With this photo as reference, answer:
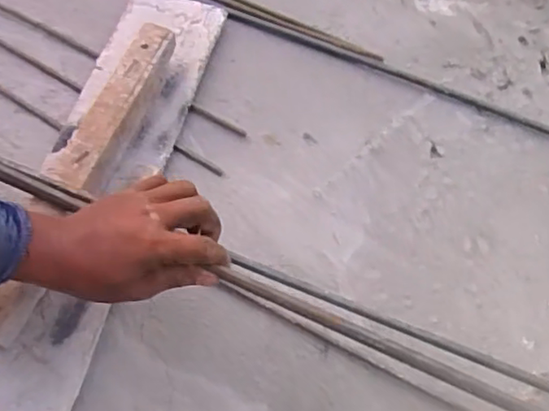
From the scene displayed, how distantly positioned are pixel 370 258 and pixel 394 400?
0.15m

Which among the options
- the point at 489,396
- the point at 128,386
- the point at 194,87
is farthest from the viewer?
the point at 194,87

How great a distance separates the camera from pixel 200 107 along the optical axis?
73.8cm

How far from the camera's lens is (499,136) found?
0.75 meters

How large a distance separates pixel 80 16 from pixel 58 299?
408 mm

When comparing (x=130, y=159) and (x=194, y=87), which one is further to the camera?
(x=194, y=87)

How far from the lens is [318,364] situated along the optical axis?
599mm

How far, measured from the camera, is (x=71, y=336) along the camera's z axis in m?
0.57

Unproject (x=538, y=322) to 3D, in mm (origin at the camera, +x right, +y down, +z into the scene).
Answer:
(265, 119, 633)

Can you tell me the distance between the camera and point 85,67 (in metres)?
0.75

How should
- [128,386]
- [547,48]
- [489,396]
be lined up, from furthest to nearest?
1. [547,48]
2. [128,386]
3. [489,396]

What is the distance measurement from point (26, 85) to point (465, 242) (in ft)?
1.80

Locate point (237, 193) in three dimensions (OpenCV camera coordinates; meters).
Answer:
(-0.042, -0.013, 0.688)

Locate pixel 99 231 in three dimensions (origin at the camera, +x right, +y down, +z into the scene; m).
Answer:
(-0.140, 0.021, 0.483)

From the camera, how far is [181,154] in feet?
2.31

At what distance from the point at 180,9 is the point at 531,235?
50.0 cm

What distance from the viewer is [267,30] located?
80.7 cm

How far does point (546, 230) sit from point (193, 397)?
41.9cm

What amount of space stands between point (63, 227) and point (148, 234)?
74 mm

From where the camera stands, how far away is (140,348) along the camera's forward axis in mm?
597

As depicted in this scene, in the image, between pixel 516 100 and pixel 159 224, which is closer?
pixel 159 224

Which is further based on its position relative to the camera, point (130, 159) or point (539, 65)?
point (539, 65)

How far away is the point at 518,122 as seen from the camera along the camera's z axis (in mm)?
762
